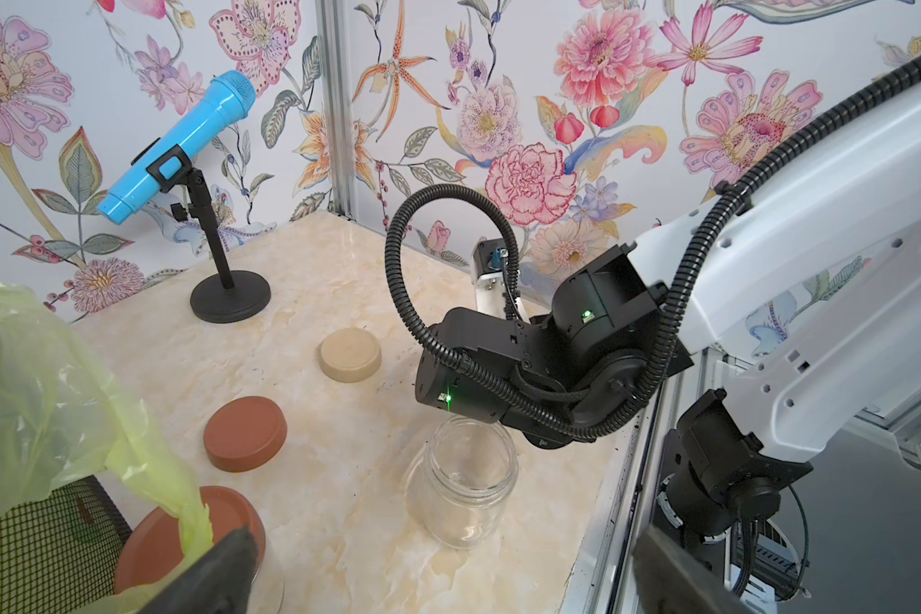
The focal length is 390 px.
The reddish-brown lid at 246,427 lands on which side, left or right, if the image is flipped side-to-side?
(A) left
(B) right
(B)
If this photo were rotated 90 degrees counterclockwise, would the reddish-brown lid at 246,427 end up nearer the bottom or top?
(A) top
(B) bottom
(B)
